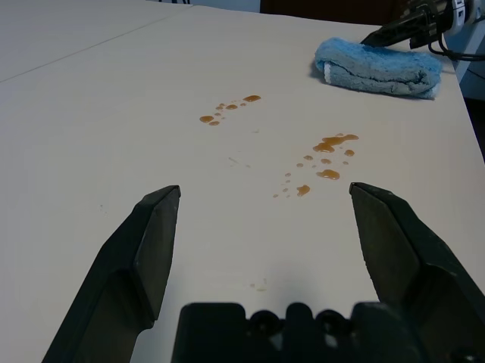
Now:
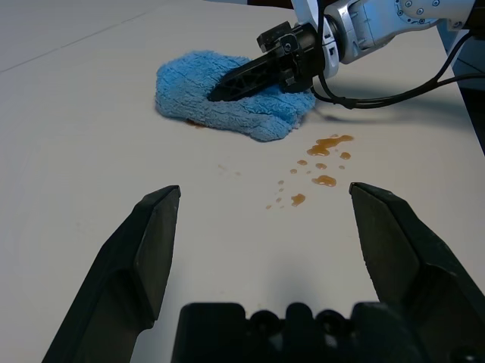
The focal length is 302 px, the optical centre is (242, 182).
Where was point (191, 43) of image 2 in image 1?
[203, 42]
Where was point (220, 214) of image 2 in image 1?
[230, 201]
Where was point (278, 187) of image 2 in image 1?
[285, 178]
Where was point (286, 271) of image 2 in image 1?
[290, 254]
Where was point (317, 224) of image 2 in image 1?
[321, 213]
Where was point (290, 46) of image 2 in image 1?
moved
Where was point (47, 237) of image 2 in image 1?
[69, 216]
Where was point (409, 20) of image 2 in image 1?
moved
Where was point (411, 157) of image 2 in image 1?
[413, 156]
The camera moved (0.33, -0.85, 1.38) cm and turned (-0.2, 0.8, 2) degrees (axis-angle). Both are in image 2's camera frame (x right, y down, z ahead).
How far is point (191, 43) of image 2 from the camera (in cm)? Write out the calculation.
Match in image 1: (203, 42)
Lens distortion: small
Without the rotation = (203, 42) rotated by (0.2, -0.8, -2) degrees = (194, 42)
Parallax in x = 194 − 191 = 3 px, too small to triangulate
Estimated depth ≈ 50.5 cm
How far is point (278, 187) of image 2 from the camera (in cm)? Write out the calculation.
Match in image 1: (285, 178)
Lens distortion: small
Without the rotation = (285, 178) rotated by (0.2, -0.8, -2) degrees = (281, 176)
Parallax in y = 176 − 187 = -11 px
Pixels from centre = 176 − 182 = -6 px
Depth = (focal length × move down − pixels from centre × move ahead) / parallax = (302 × (-0.85) − (-6) × 1.38) / (-11) = (-256.7 − (-8.28)) / (-11) = -248.42 / (-11) = 22.6 cm
